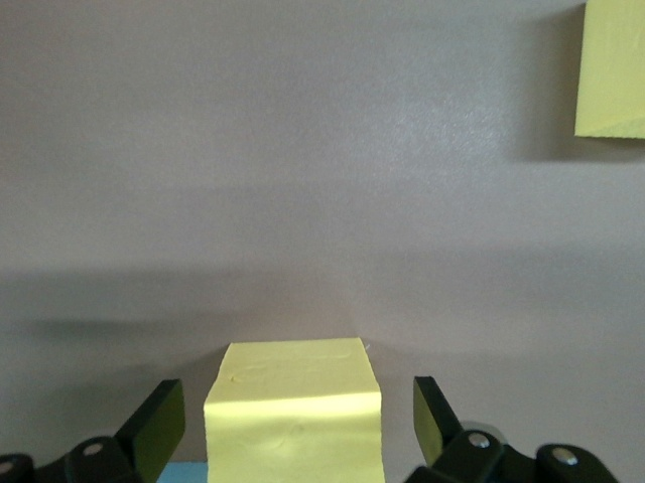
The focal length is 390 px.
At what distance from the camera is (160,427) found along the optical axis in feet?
0.42

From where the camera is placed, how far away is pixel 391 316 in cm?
18.8

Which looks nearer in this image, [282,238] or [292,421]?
[292,421]

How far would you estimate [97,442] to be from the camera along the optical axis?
0.10 m

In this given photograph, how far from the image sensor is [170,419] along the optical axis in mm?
136

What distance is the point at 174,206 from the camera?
0.582ft

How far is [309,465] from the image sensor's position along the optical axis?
4.96 inches

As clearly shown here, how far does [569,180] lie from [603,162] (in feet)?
0.06

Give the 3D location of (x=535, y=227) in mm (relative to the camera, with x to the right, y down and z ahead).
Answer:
(102, -7, 188)

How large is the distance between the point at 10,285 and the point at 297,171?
5.57 inches

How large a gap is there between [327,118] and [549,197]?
0.11 m

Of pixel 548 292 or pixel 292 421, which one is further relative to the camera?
pixel 548 292

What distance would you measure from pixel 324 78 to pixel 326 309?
10.6 centimetres

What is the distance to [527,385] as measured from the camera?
7.70 inches

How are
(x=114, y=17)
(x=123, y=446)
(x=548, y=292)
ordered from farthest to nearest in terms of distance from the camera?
(x=548, y=292)
(x=114, y=17)
(x=123, y=446)

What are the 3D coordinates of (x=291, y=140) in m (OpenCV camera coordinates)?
(-0.015, -0.047, 0.177)

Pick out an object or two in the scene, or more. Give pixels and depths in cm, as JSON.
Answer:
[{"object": "yellow block", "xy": [294, 407], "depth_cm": 12.7}]

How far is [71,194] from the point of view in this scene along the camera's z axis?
0.573 feet
